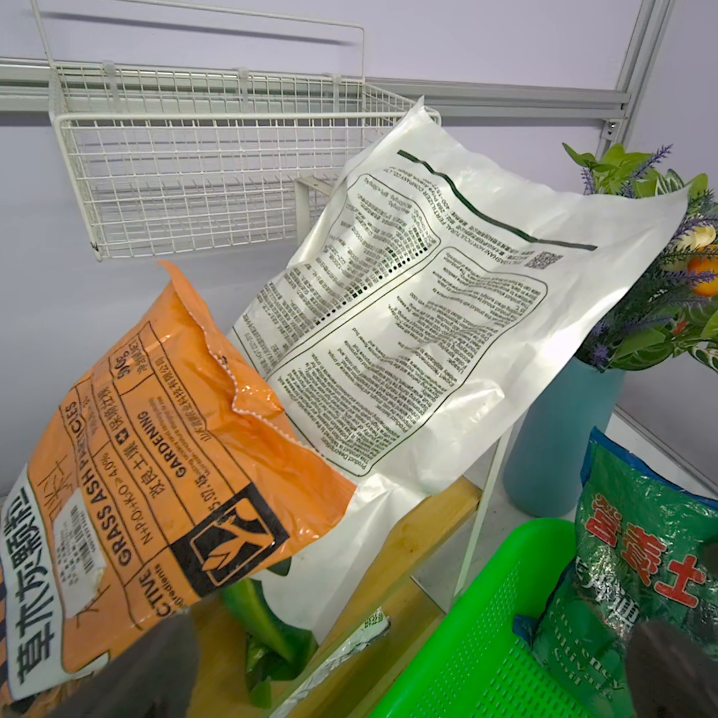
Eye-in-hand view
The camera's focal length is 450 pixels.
Prompt: The orange bag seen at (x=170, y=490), relative to the gripper: left side or right side?
Response: Left.

Prompt: How far is the orange bag in front of your fingers, counting only the gripper's forward direction?
Response: 2.6 inches.

